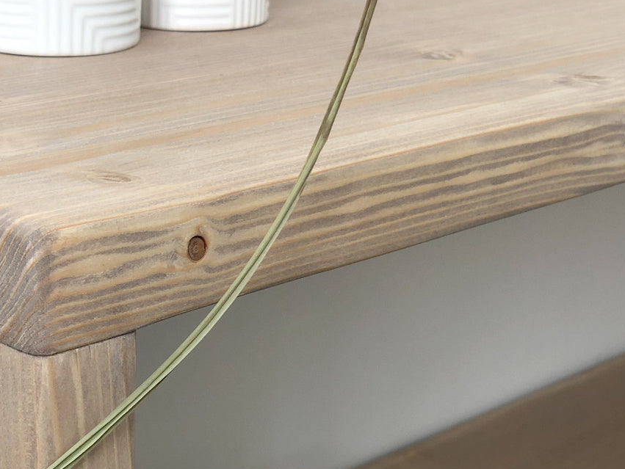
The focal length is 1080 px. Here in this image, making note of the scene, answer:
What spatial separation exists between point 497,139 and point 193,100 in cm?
13

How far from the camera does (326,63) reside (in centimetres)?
54

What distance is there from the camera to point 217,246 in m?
0.35

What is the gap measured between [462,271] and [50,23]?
1.91 ft

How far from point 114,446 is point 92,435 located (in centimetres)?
2

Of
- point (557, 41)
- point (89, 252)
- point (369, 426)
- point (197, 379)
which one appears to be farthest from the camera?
point (369, 426)

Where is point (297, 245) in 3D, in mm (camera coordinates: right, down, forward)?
(-5, 4, 370)

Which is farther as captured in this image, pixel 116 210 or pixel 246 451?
pixel 246 451

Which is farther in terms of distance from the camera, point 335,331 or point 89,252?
point 335,331

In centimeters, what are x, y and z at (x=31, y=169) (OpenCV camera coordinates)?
(-10, -2, 36)

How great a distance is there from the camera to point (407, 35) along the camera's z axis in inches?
23.7

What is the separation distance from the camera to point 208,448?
86 cm

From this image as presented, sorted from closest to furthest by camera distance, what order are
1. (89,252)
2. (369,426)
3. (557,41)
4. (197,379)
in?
(89,252) → (557,41) → (197,379) → (369,426)

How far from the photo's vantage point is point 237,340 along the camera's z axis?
2.78ft

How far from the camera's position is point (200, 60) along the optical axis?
54 centimetres

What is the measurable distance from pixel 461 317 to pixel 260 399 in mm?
244

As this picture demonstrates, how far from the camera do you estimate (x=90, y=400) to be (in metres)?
0.33

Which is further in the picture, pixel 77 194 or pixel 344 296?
pixel 344 296

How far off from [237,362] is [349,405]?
0.15m

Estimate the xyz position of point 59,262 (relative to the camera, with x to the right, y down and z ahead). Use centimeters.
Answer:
(-7, 1, 31)

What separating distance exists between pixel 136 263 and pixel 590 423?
86 centimetres

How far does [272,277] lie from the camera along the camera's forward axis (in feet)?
1.21

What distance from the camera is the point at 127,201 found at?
331 millimetres
